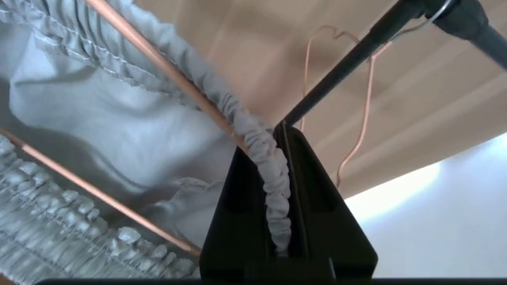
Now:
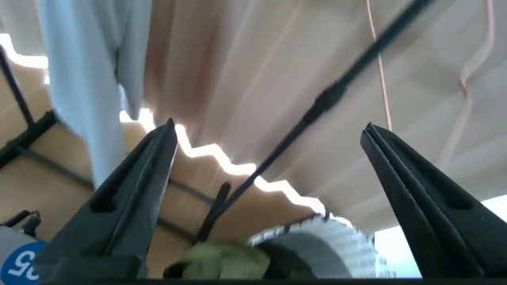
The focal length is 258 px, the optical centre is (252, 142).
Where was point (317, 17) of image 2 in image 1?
[242, 44]
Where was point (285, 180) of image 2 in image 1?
hidden
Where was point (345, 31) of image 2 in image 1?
[271, 53]
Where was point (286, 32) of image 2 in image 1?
[213, 58]
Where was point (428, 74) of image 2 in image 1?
[350, 82]
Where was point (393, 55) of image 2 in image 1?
[317, 70]
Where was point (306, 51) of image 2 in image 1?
[237, 72]
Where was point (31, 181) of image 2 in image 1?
out of view
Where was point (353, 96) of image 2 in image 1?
[287, 103]
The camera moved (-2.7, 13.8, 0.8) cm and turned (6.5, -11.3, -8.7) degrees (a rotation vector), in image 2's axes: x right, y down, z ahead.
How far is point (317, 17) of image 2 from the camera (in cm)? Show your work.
Match in image 1: (242, 44)
Lens distortion: small
Without the rotation = (242, 44) rotated by (-6.5, 11.3, 8.7) degrees = (305, 78)
Disparity in y = 78 - 17 = 61 px
Pixels from centre = 78 - 142 = -64 px
Depth = (focal length * move down - pixels from centre * move ahead) / disparity = (258 * 13.8 - (-64) * 0.8) / 61 = (3560.4 - (-51.2)) / 61 = 3611.6 / 61 = 59.2 cm
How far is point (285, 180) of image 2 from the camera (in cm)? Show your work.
Match in image 1: hidden, so can't triangulate
Depth: about 123.7 cm
